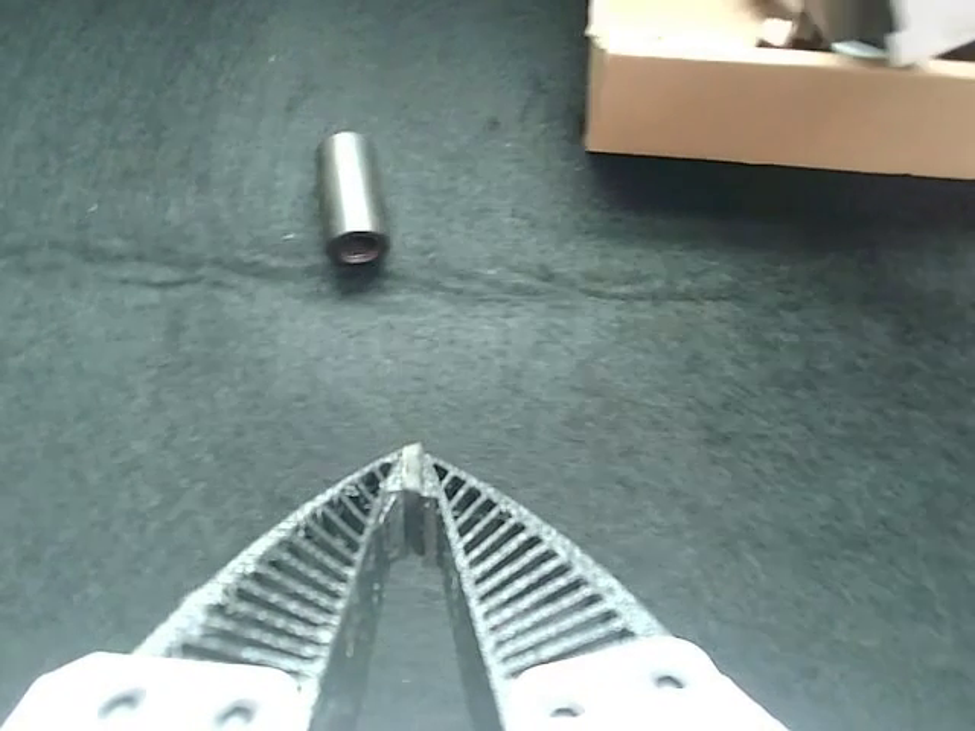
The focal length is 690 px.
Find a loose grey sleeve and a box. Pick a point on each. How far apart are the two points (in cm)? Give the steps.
Loose grey sleeve: pixel (354, 197), depth ≈ 18.1 cm
Box: pixel (760, 116), depth ≈ 18.4 cm
Offset across the image ≈ 11.0 cm
Depth offset = 18.4 - 18.1 = 0.3 cm
Distance = √(offset across the image² + depth offset²) = √(11.0² + 0.3²) = 11.0 cm
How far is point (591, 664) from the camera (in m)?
0.076
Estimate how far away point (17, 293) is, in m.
0.185
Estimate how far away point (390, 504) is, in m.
0.111
